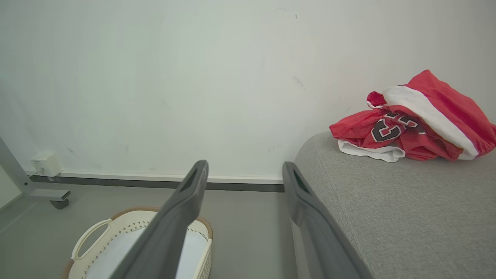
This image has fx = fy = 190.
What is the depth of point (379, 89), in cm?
53.9
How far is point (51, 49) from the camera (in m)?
0.556
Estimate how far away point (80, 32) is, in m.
0.527
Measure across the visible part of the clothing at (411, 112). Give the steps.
Physical size ≈ 13.3 cm
Edges: (411, 79), (413, 159)
Size in the image = sqrt((413 - 411)^2 + (159 - 79)^2) = 80 px
